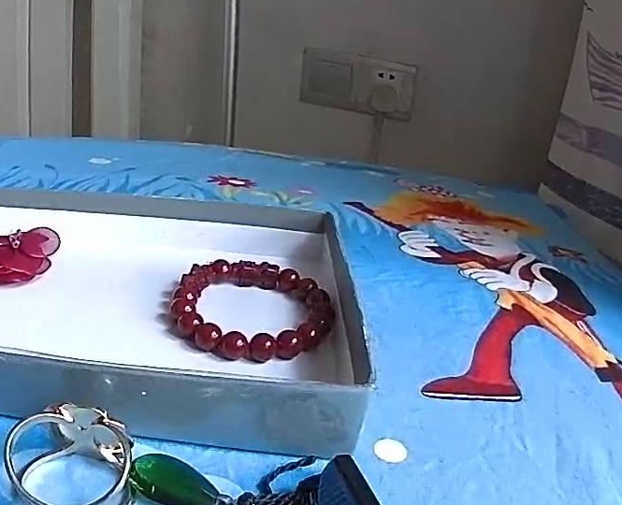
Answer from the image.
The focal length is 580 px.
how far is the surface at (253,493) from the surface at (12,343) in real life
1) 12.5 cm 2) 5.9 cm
1
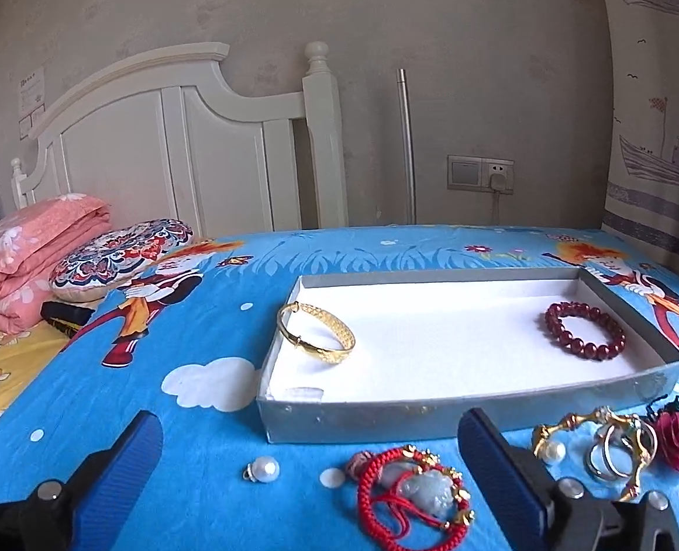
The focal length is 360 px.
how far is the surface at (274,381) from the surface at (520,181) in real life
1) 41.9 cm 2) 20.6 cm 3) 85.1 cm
3
